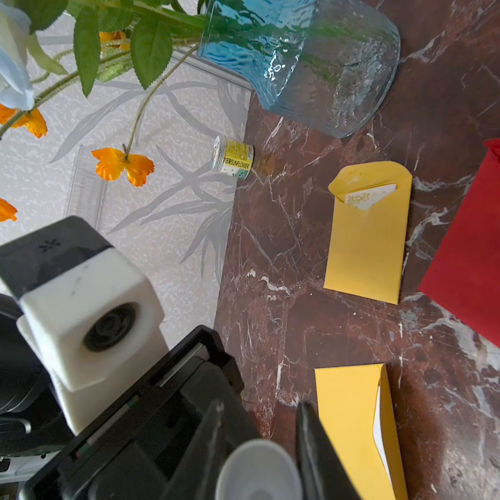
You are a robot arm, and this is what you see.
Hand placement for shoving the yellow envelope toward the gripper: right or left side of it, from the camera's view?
Right
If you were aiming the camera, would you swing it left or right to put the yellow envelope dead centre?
Right
